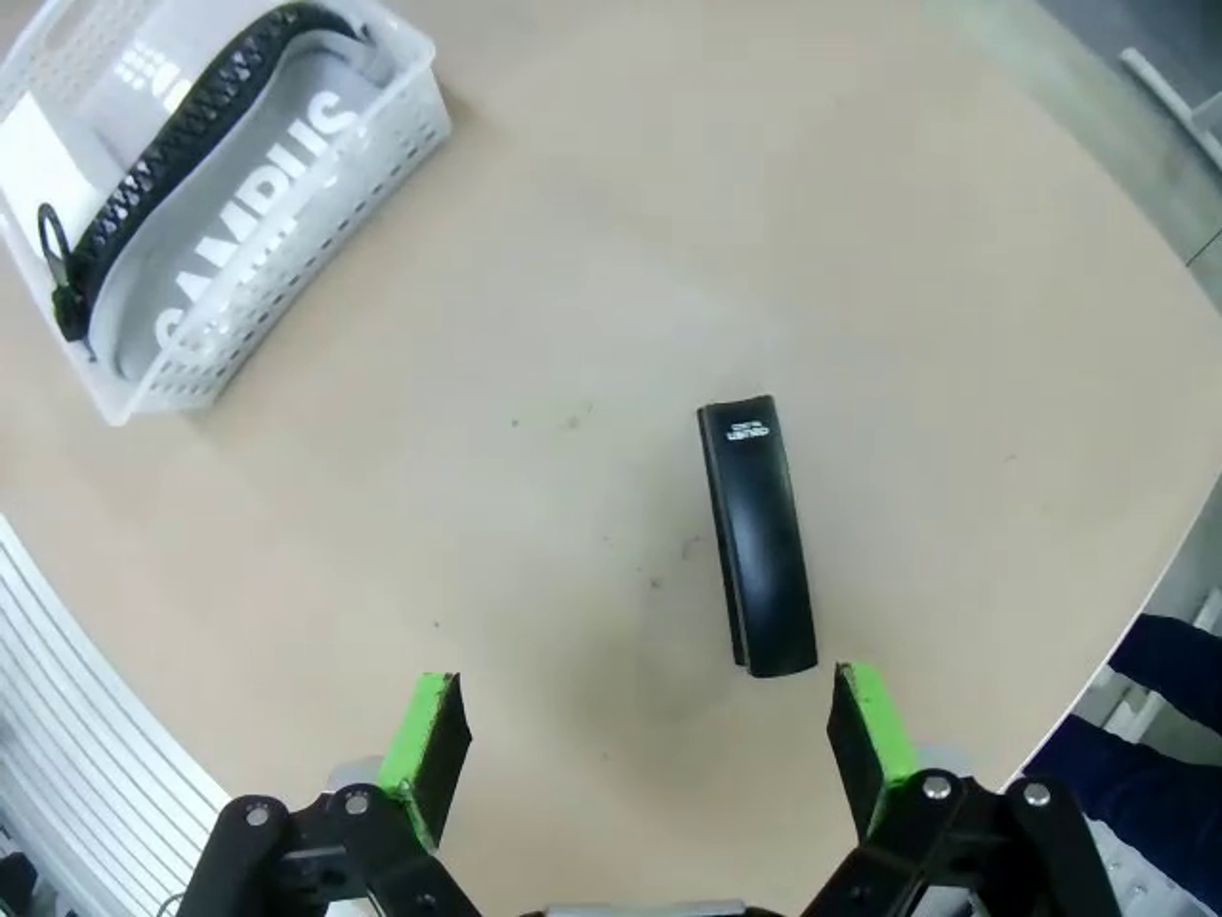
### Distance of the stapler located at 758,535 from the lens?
It's 26.4 cm away.

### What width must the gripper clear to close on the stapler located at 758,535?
It's about 3.2 cm across.

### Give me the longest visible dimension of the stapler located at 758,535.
My estimate is 11.1 cm.

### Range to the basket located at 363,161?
Close to 27.3 cm.

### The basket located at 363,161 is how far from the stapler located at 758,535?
Around 23.4 cm, point to point.

